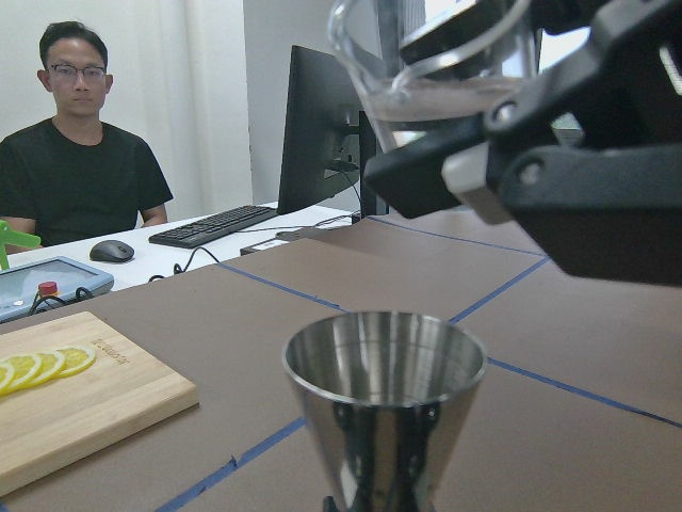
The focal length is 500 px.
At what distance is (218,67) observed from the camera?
239.2 cm

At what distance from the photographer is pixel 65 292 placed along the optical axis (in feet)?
2.88

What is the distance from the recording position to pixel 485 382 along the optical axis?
472mm

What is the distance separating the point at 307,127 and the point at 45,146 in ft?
3.11

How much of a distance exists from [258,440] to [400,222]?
75.2 centimetres

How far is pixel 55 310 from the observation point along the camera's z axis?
62.3 centimetres

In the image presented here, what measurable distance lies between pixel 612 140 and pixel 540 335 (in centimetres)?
48.5

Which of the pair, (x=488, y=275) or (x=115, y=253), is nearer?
(x=488, y=275)

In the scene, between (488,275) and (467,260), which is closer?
(488,275)

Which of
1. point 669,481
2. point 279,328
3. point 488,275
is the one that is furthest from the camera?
point 488,275

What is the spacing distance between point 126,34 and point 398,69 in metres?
2.78

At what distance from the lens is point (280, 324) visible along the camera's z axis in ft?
1.93

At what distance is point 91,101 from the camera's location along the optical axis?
58.26 inches

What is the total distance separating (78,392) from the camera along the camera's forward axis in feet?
1.38

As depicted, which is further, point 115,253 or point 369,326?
point 115,253

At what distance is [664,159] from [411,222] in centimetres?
99.6

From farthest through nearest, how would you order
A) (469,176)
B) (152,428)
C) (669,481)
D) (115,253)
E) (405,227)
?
1. (115,253)
2. (405,227)
3. (152,428)
4. (669,481)
5. (469,176)

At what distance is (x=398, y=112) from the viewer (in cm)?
13.7

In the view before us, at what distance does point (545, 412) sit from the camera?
42.8 centimetres

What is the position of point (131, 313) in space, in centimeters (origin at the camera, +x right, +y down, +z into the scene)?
(-26.2, 6.8, 61.9)

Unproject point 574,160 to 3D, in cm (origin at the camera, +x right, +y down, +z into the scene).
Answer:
(5.1, -2.1, 10.8)

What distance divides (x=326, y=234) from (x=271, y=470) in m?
0.67

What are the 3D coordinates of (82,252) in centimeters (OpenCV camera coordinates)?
(-63.0, -1.6, 120.4)
